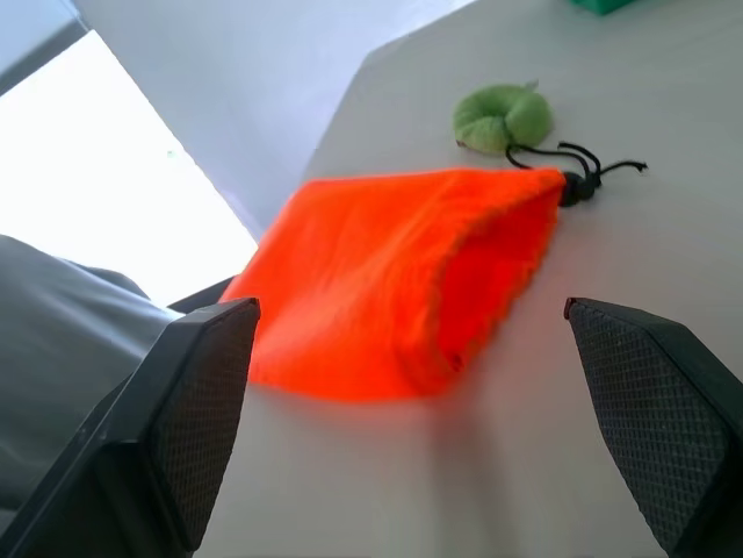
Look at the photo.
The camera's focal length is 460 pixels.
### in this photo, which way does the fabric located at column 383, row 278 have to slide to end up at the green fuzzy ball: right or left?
right

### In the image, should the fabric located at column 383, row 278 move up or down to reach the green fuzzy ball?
up

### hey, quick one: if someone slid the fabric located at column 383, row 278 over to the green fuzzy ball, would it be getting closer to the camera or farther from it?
farther

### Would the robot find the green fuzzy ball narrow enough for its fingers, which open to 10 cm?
yes

